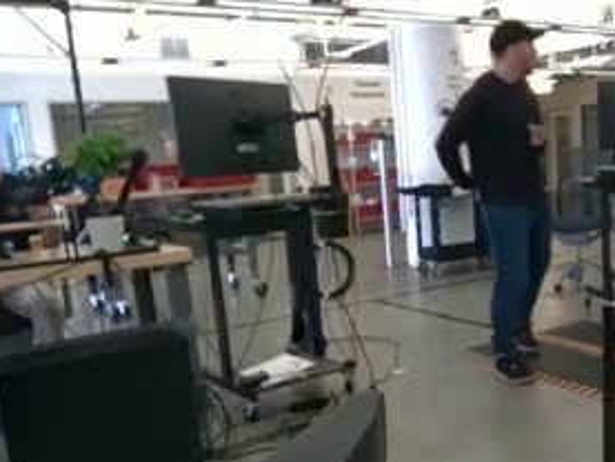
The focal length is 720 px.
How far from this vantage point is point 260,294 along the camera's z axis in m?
3.775

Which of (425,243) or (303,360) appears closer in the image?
(303,360)

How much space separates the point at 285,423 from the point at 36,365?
977 mm

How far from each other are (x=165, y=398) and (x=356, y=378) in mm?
1060

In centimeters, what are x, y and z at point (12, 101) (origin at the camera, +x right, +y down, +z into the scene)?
(-160.6, -70.8, 445.9)

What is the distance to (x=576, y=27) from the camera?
446.0 centimetres

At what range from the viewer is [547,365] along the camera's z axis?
302.7cm

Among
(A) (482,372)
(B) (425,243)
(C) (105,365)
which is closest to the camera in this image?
(C) (105,365)

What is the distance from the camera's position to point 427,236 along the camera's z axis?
4536 millimetres

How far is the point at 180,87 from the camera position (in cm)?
226.3

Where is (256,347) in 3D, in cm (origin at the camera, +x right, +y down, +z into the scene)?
(-22.5, 54.8, 343.6)

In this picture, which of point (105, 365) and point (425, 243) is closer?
point (105, 365)

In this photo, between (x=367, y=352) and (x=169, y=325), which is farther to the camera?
(x=367, y=352)

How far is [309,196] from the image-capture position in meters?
2.748

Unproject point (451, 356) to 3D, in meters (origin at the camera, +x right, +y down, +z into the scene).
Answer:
(0.702, 0.608, 3.411)

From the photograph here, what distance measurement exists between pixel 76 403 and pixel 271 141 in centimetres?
100.7

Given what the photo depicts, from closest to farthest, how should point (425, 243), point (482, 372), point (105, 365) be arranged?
point (105, 365), point (482, 372), point (425, 243)

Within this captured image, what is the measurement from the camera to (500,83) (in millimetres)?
2932

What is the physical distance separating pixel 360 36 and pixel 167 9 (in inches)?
44.02

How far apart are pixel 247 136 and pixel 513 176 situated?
119.5cm

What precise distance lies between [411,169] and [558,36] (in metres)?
1.365

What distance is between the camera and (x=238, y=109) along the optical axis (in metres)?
2.360

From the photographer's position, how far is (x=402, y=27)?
4.184 meters
